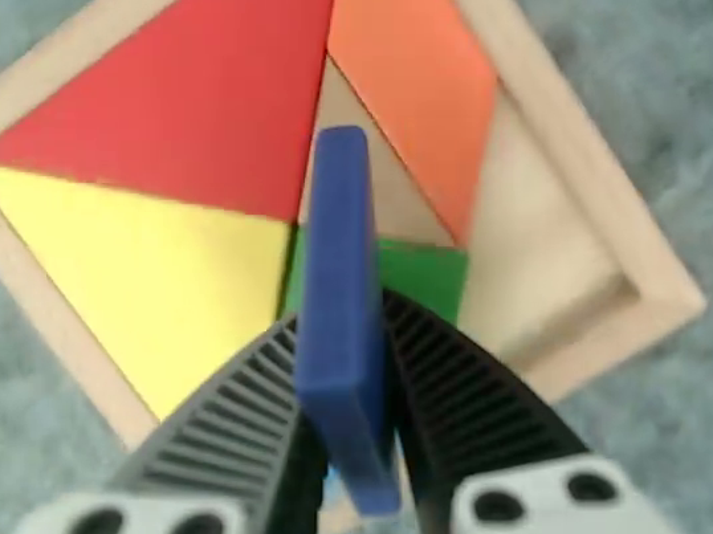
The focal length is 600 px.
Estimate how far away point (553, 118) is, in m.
0.113
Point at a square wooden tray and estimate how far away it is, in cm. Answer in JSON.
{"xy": [574, 146], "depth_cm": 11.4}
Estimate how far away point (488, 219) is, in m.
0.121
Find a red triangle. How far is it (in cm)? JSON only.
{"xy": [191, 93], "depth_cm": 11.5}
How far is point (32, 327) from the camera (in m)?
0.135
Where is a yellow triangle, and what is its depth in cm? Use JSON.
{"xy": [151, 267], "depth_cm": 12.3}
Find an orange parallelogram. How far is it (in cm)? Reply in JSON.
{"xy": [415, 54], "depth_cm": 11.1}
